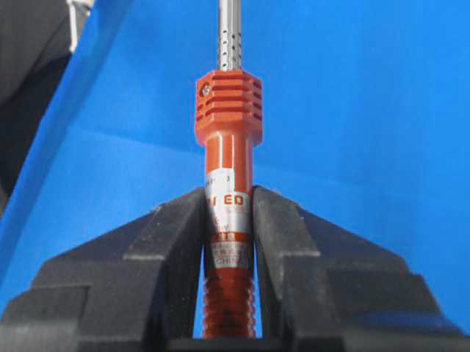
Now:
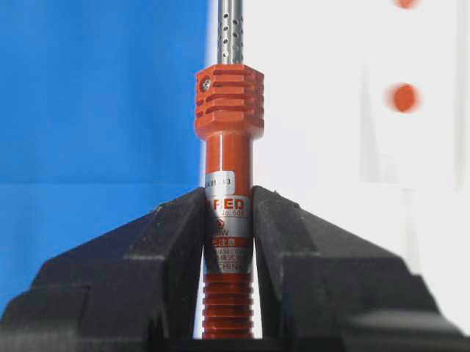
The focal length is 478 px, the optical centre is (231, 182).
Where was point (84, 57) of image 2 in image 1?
[408, 37]
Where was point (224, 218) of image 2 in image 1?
moved
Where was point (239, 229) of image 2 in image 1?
moved
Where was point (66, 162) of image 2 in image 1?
[370, 144]
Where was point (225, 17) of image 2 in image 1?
moved
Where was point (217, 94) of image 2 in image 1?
moved
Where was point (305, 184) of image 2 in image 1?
out of view
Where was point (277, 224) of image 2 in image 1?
on the gripper
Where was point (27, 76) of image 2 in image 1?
[336, 48]
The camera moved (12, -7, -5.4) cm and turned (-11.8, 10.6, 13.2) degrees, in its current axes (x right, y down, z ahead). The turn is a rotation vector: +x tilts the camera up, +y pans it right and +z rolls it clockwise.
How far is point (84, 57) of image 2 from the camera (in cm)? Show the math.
In image 1: (408, 37)
Lens distortion: small
Without the rotation = (408, 37) rotated by (11.8, -10.6, -13.2) degrees = (275, -99)
Disparity in x = 275 − 84 = 191 px
Pixels from centre = 275 − 231 = 44 px
Depth = (focal length × move right − pixels from centre × move ahead) ÷ disparity = (478 × 12 − 44 × (-5.4)) ÷ 191 = (5736 − (-237.6)) ÷ 191 = 5973.6 ÷ 191 = 31.3 cm
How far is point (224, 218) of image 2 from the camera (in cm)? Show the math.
In image 1: it moved, so can't triangulate
Depth by eye ≈ 15.3 cm
